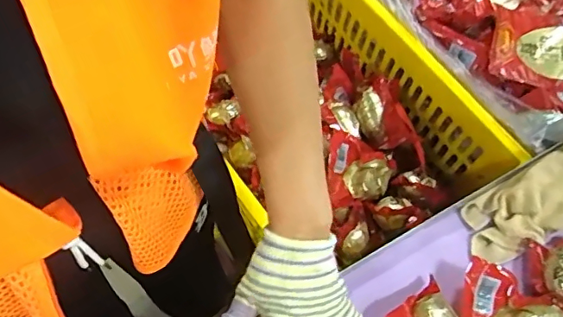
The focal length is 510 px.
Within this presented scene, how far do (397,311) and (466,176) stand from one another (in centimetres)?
29.9

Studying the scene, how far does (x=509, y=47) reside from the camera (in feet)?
2.152

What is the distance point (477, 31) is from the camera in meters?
0.668

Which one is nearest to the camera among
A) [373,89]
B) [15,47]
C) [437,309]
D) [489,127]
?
[15,47]

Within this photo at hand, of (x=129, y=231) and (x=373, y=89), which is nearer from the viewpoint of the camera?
(x=129, y=231)

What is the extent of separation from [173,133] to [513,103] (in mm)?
484

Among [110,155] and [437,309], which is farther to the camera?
[437,309]

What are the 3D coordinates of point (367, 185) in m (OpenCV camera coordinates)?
(0.107, 0.036, 0.648)

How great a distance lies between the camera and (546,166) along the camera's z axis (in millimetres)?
539

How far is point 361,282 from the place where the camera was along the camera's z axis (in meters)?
0.528

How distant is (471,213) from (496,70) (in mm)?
199

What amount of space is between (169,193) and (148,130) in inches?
6.76

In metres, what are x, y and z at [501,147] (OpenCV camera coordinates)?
(0.255, -0.010, 0.616)

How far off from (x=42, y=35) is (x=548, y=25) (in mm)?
645

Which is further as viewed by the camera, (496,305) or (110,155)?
(496,305)

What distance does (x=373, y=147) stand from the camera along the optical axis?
68.3 centimetres

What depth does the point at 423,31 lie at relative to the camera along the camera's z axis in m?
0.659

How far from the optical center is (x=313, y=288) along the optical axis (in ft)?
1.429

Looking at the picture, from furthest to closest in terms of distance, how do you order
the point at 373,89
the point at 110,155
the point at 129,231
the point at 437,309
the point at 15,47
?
the point at 373,89 > the point at 437,309 > the point at 129,231 > the point at 110,155 > the point at 15,47

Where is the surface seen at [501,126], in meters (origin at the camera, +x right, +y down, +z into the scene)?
(0.253, -0.034, 0.614)

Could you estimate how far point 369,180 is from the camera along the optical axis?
0.648m

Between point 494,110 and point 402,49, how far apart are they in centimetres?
13.5

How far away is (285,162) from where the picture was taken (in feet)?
1.314
